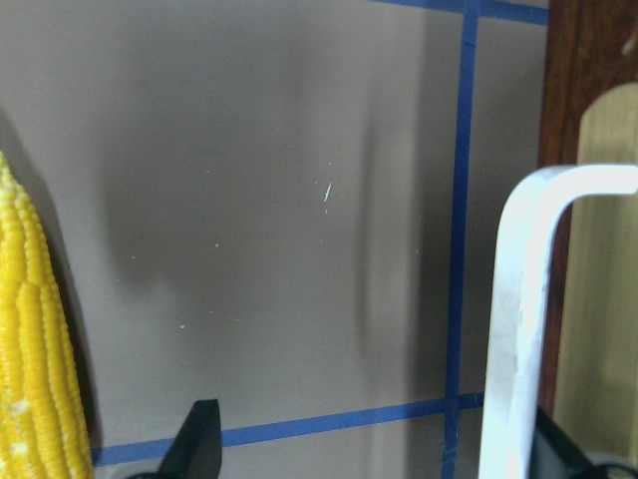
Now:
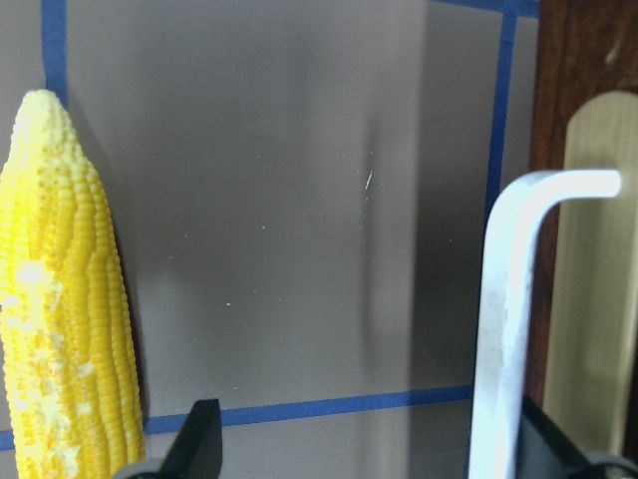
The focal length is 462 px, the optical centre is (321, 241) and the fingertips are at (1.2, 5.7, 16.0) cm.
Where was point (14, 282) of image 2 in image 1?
out of view
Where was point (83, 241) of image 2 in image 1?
[11, 272]
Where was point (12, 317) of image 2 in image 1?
out of view
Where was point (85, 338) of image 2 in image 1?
[18, 374]
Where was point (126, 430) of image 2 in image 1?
[70, 467]
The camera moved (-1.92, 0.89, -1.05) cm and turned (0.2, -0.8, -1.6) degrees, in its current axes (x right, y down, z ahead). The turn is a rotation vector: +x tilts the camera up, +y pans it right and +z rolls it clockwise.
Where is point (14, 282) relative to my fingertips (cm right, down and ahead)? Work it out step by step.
Match in image 1: out of view, so can't triangulate
Estimated depth ≈ 18.0 cm
Right of the camera = (x - centre x) * depth / focal length = (14 - 321) * 18.0 / 462 = -12.0 cm
Down from the camera = (y - centre y) * depth / focal length = (282 - 241) * 18.0 / 462 = 1.6 cm
From the fingertips = (right, down, depth) - fingertips = (-12.0, 1.6, 18.0) - (1.2, 5.7, 16.0) = (-13.2, -4.1, 2.0) cm
Between the fingers? no
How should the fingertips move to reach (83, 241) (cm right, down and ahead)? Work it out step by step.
Match in image 1: (11, 272)
Lens distortion: small
Corrected for the turn = (11, 272) rotated by (-0.2, 0.8, 1.6) degrees = (19, 265)
Shift in x = 19 - 83 = -64 px
Pixels from centre = 19 - 321 = -302 px
Depth = (focal length * move right - pixels from centre * move ahead) / shift = (462 * (-1.92) - (-302) * (-1.05)) / (-64) = (-887.04 - 317.1) / (-64) = -1204.14 / (-64) = 18.8 cm
Right of the camera = (x - centre x) * depth / focal length = (83 - 321) * 18.8 / 462 = -9.7 cm
Down from the camera = (y - centre y) * depth / focal length = (241 - 241) * 18.8 / 462 = 0.0 cm
From the fingertips = (right, down, depth) - fingertips = (-9.7, 0.0, 18.8) - (1.2, 5.7, 16.0) = (-10.9, -5.7, 2.8) cm
Between the fingers? no
